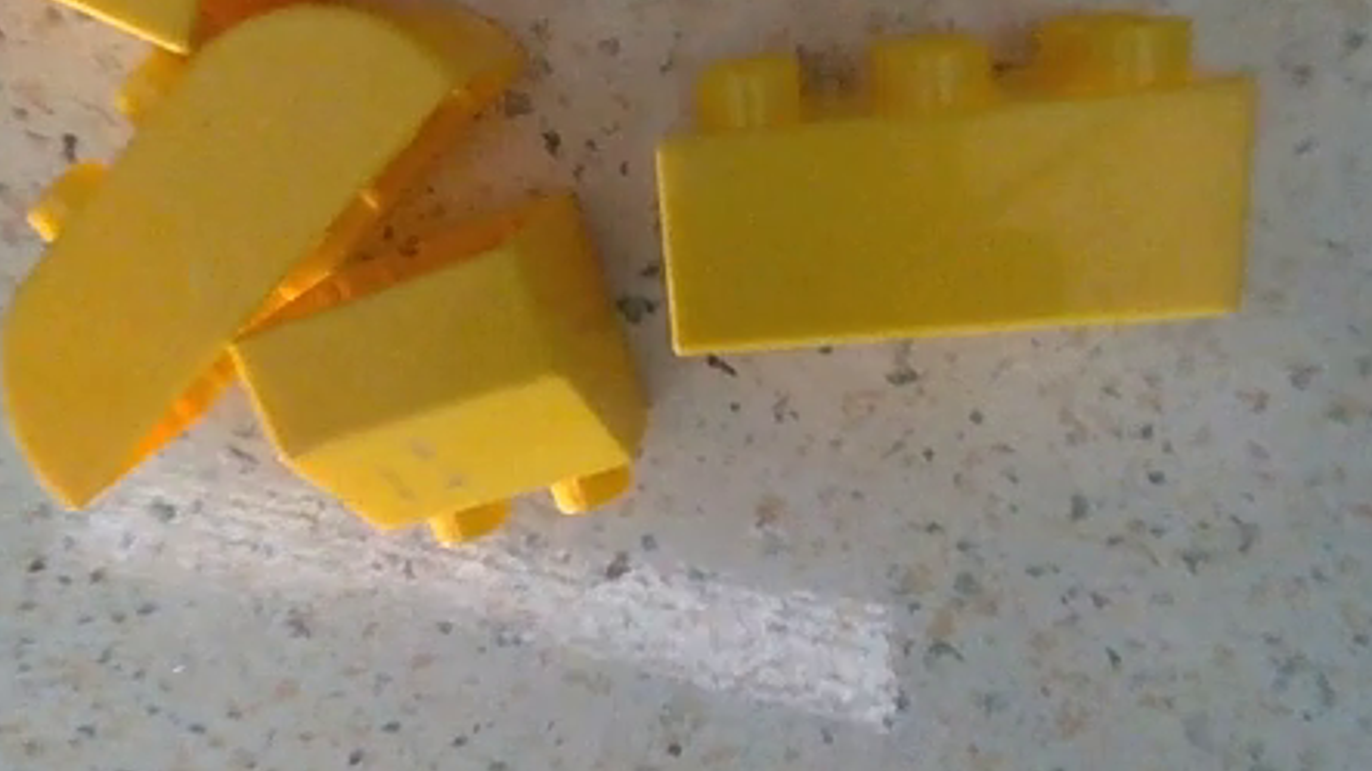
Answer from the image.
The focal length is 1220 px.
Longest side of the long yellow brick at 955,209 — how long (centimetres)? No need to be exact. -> 5 cm.
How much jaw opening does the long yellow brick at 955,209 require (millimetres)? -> 25 mm.
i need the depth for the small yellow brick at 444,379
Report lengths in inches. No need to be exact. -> 5 in.
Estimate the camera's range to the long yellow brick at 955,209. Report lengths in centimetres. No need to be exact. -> 10 cm.
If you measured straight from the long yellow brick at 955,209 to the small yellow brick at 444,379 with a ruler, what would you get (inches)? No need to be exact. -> 2 in.
